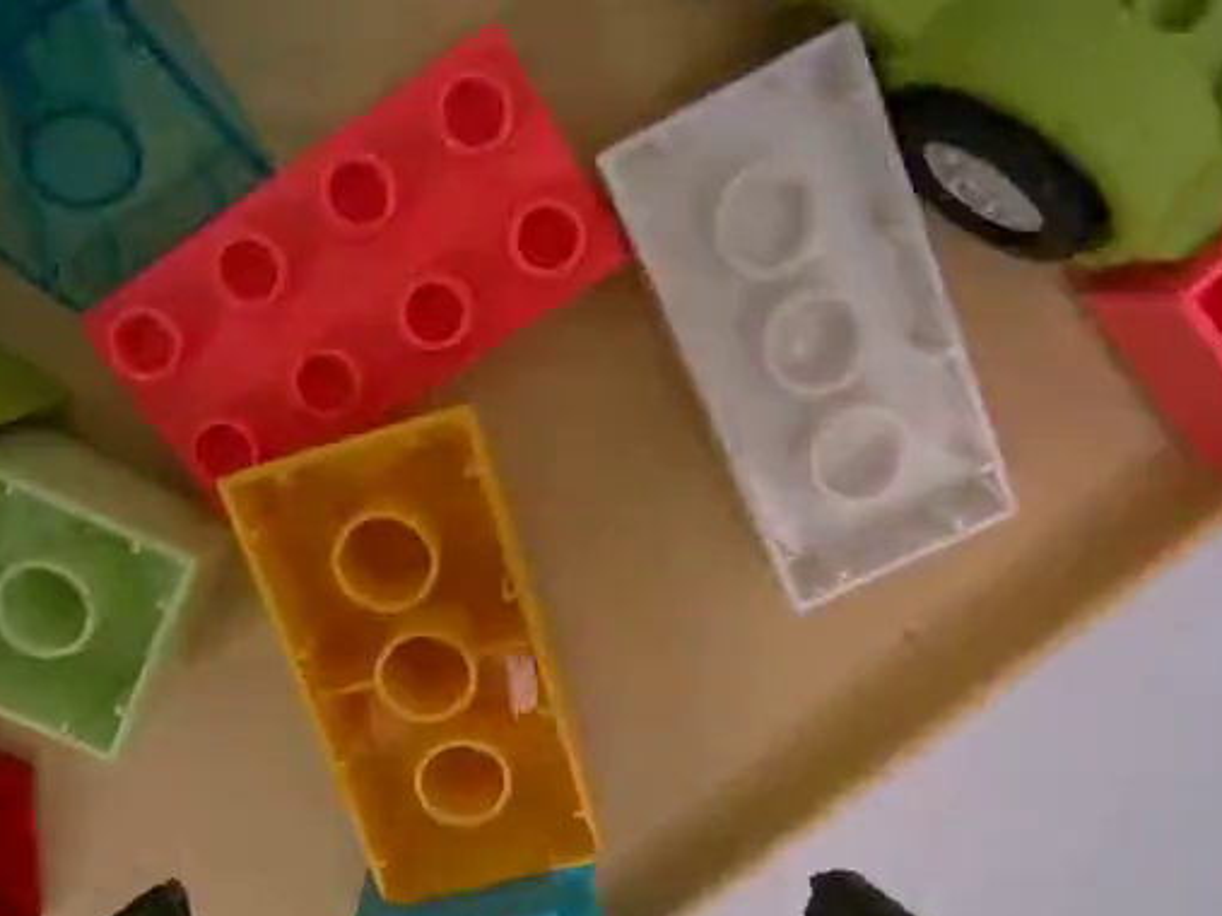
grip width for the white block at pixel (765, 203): 1.3 inches
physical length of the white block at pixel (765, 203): 2.5 inches
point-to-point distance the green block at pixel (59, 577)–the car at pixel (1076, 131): 5.1 inches
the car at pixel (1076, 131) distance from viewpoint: 3.9 inches
